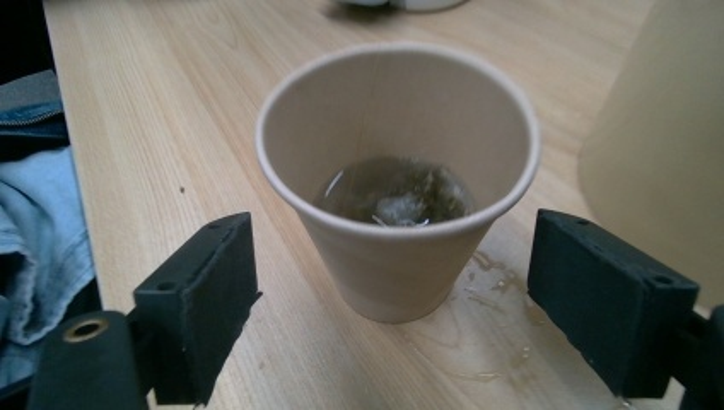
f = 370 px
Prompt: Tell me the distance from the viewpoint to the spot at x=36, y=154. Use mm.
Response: Roughly 274 millimeters

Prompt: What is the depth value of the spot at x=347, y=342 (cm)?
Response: Roughly 14.7 centimeters

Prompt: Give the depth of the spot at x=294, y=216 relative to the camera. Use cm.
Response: Roughly 18.5 centimeters

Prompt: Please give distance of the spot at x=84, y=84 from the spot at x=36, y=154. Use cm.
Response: Roughly 6.4 centimeters

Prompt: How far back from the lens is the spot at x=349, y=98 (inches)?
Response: Roughly 5.0 inches

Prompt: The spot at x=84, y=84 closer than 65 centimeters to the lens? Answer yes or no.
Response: Yes

